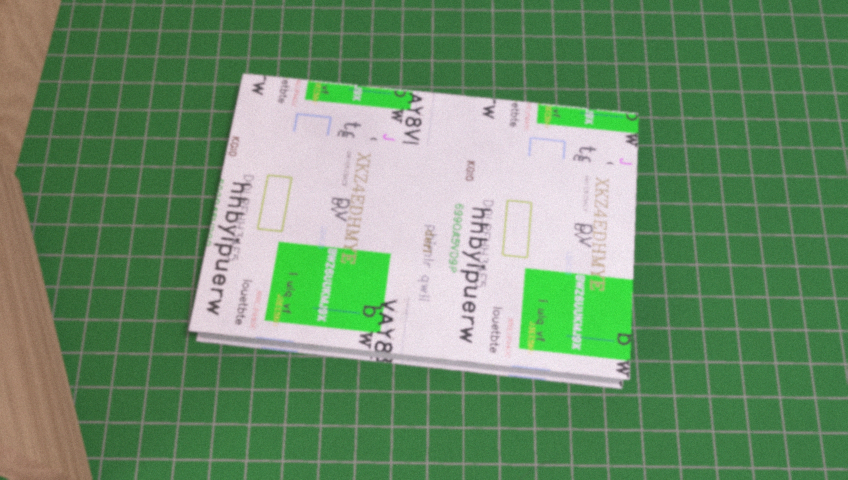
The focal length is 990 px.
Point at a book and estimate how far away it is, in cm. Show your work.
Location: (424, 231)
Endpoints: (215, 205), (633, 251)
Apparent span = sqrt((633 - 215)^2 + (251 - 205)^2) = 421 px
Real span: about 19.1 cm
Depth = focal length * real span / apparent span = 990 * 19.1 / 421 = 44.9 cm
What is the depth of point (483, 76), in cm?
49.9
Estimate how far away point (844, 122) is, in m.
0.490
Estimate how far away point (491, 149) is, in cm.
46.4
